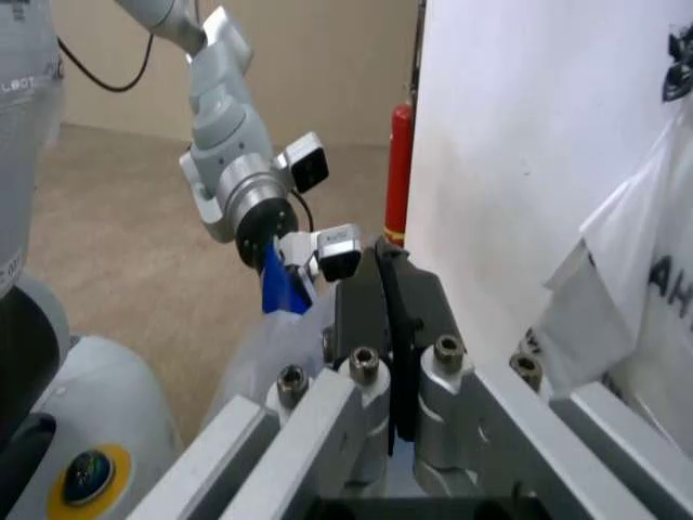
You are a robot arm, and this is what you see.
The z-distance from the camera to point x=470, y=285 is 81 centimetres.
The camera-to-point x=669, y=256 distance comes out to 38 centimetres.
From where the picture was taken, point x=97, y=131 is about 245 centimetres away.
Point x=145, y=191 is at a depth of 175 centimetres.
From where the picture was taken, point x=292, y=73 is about 225 centimetres away.
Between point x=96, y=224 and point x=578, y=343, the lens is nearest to point x=578, y=343.
